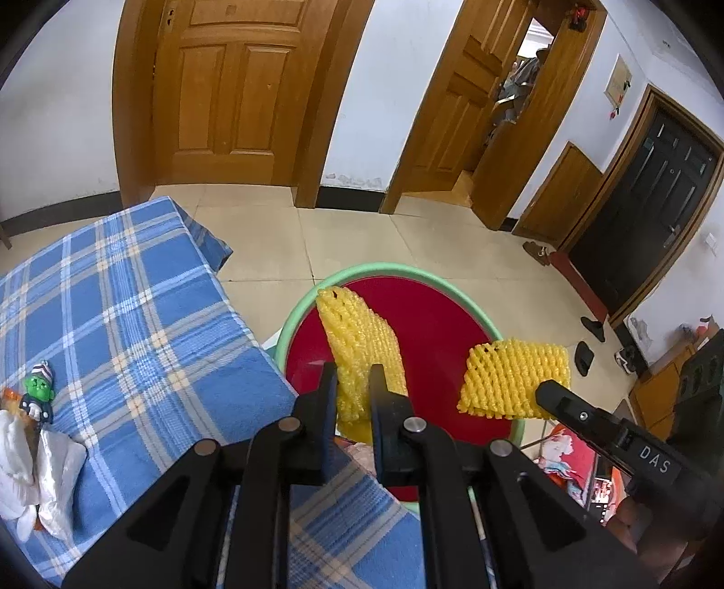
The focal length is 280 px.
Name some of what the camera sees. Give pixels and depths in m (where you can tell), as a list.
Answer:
- green-faced toy [41, 390]
- yellow foam fruit net [358, 344]
- blue plaid cloth [135, 317]: 0.164 m

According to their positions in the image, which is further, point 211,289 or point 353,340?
point 211,289

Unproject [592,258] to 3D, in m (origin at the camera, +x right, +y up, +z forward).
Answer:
(2.039, 0.363, 1.771)

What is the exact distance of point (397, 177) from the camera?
1.28 meters

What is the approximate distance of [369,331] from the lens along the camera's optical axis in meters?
0.13

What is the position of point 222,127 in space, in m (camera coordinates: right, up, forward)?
(-0.648, 0.820, 1.022)

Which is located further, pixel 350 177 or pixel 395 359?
pixel 350 177

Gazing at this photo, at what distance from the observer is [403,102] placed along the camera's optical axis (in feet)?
3.19

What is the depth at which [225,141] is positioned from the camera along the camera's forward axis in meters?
1.08

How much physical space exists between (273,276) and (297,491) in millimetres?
896

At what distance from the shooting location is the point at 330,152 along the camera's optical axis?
1098 mm

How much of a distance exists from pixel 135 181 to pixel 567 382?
1480 millimetres

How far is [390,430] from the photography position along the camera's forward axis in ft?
0.25

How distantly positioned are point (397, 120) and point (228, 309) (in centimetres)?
119.2

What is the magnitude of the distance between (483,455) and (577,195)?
250.1 centimetres

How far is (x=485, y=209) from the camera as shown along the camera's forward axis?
5.910 ft

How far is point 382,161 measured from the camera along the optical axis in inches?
47.42

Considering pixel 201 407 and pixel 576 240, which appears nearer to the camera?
pixel 201 407
